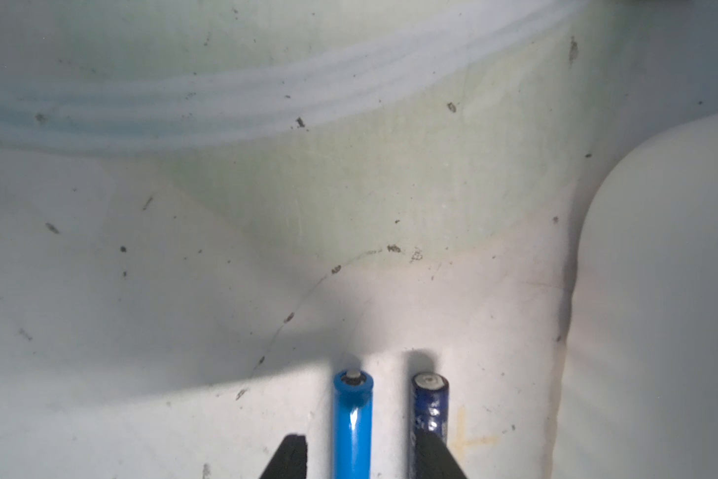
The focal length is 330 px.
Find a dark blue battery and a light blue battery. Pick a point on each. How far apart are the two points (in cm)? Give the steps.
Dark blue battery: at (428, 384), depth: about 11.6 cm
Light blue battery: at (352, 382), depth: about 11.3 cm
Difference in the image plane: about 2.6 cm
Depth difference = 11.6 - 11.3 = 0.3 cm
Total distance = sqrt(difference in the image plane^2 + depth difference^2) = sqrt(2.6^2 + 0.3^2) = 2.6 cm
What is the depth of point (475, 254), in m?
0.119
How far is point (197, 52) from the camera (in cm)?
9.5
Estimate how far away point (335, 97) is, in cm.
10.3
